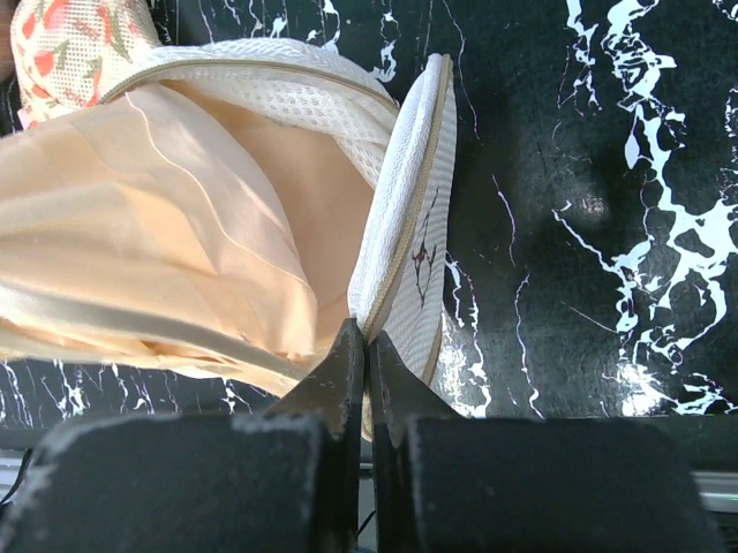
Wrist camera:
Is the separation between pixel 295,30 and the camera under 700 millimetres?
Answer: yes
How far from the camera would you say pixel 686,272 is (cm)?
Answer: 22.4 centimetres
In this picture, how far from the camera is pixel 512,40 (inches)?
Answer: 9.6 inches
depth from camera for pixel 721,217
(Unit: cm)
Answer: 21.4 centimetres
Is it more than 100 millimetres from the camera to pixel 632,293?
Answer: yes
